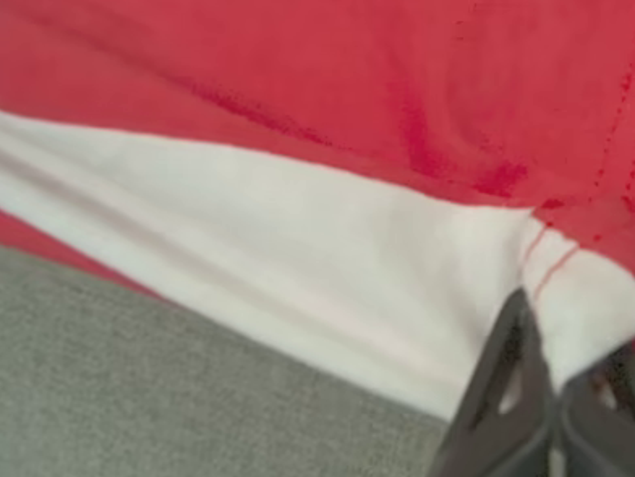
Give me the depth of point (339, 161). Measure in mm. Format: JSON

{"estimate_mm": 159}

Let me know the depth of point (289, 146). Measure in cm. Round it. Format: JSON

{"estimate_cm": 17}

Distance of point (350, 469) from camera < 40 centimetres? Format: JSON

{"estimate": true}

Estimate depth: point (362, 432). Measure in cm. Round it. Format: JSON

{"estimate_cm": 17}

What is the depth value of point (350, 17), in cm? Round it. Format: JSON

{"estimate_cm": 18}

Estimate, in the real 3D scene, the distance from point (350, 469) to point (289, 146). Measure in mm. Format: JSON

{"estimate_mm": 68}

